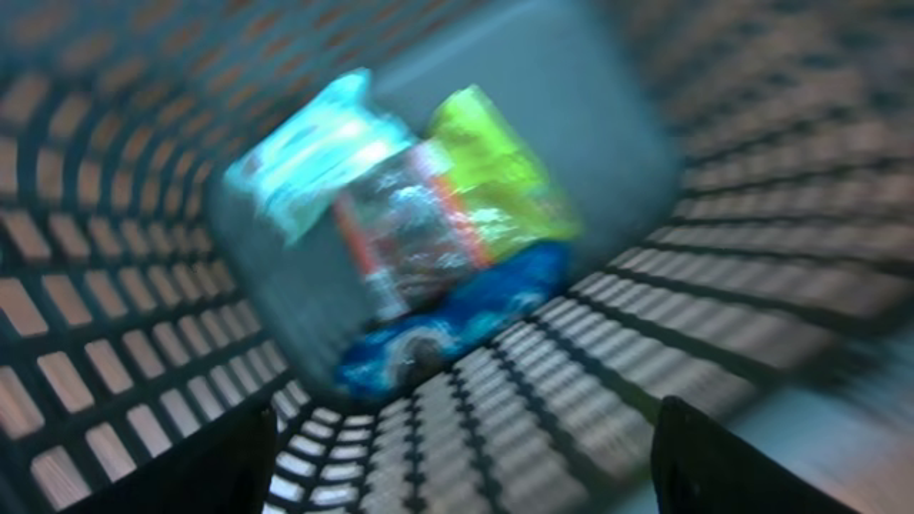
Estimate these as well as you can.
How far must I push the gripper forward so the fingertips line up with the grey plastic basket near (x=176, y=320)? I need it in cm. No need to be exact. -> 16
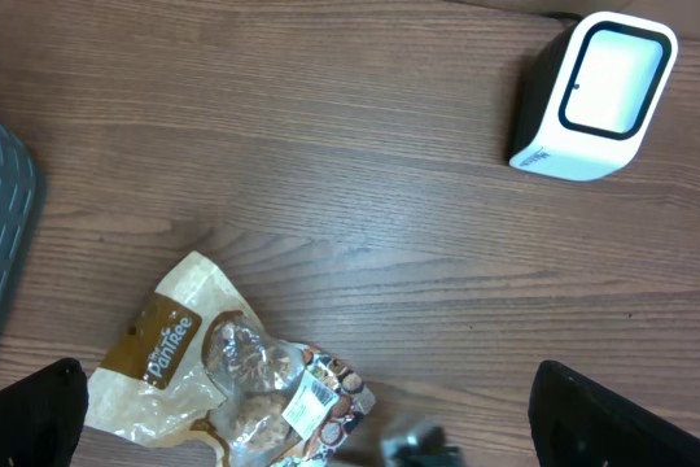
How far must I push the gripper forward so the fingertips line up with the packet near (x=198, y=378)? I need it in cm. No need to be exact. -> 19
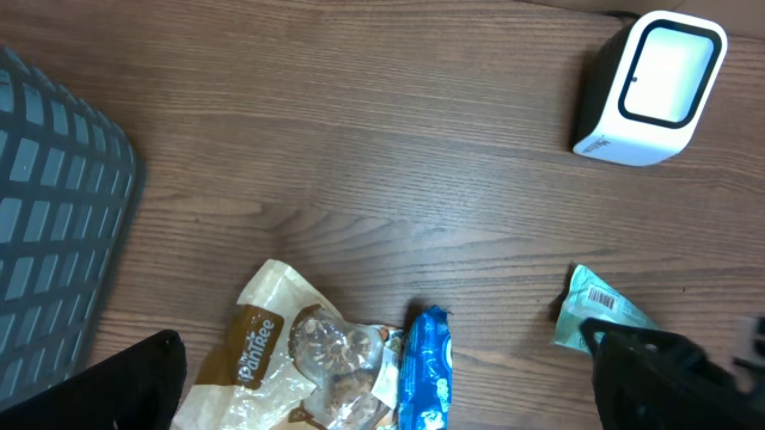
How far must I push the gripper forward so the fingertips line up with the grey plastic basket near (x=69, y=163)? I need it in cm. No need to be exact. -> 19
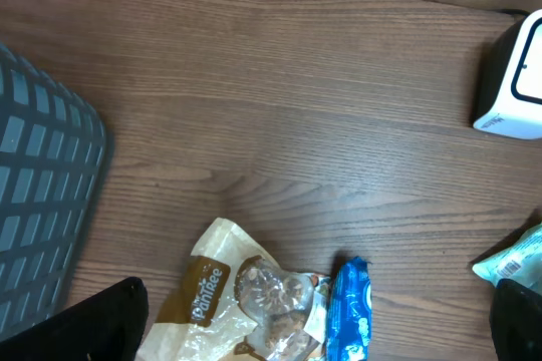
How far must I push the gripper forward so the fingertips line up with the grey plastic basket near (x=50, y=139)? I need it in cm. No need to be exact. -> 19
